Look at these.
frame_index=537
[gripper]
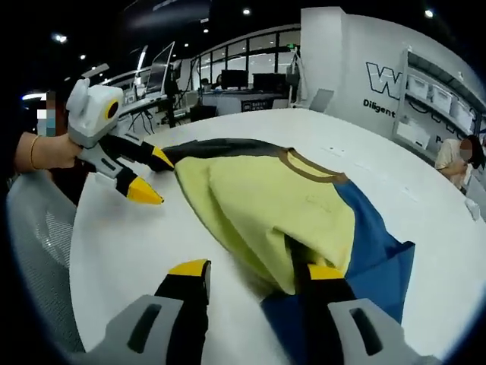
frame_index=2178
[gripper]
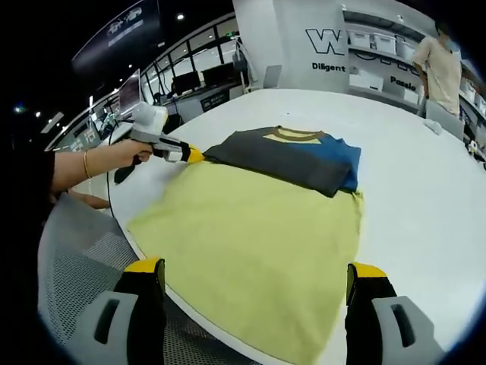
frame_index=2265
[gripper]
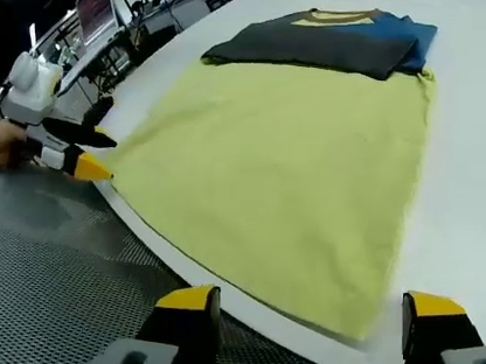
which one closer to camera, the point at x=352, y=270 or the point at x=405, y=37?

The point at x=352, y=270.

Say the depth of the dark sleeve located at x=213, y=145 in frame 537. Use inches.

12.8 inches.

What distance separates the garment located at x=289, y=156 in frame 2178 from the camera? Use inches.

12.0 inches.

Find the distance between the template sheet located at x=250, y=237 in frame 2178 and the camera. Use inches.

7.9 inches.

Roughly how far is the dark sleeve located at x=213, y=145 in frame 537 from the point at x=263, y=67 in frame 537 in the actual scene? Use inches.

155.5 inches.

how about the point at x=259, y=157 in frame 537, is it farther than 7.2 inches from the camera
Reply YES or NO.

YES.

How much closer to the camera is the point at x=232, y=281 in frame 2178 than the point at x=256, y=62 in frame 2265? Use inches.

5.9 inches.

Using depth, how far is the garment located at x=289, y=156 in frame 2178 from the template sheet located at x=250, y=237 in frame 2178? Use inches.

7.2 inches.

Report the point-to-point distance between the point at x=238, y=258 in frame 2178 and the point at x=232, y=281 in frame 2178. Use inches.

1.2 inches.

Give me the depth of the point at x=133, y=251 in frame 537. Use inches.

5.3 inches.

